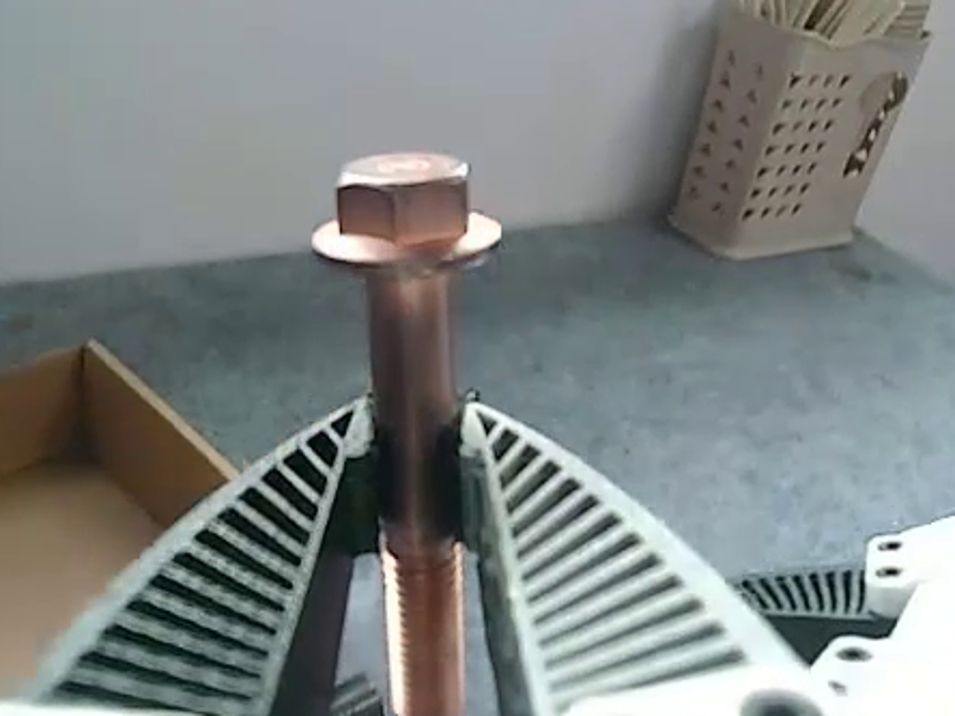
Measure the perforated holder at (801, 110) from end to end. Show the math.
Actual span ≈ 16.2 cm
Endpoints: (768, 255), (821, 38)
Span in pixels = √((821 − 768)² + (255 − 38)²) = 223 px
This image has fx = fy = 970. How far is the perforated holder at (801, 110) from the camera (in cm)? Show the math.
Distance = focal length × actual span / span in pixels = 970 × 16.2 / 223 = 70.5 cm
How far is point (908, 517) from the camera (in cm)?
46.6
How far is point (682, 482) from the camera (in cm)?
45.7
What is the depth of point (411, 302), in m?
0.114
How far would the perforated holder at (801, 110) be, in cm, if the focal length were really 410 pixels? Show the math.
Distance = focal length × actual span / span in pixels = 410 × 16.2 / 223 = 29.8 cm
